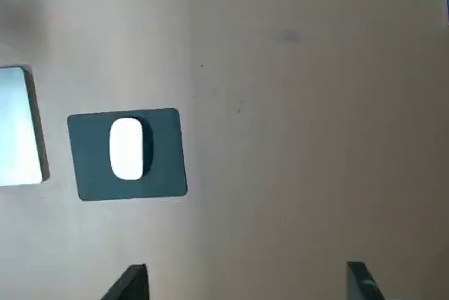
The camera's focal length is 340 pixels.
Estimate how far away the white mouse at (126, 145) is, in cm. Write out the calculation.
Physical span ≈ 10.9 cm
Edges: (126, 118), (126, 179)
Span in the image = 179 - 118 = 61 px
Depth = focal length * physical span / span in the image = 340 * 10.9 / 61 = 60.8 cm
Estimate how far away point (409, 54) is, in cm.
58.0
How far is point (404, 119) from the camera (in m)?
0.596
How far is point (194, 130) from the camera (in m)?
0.607
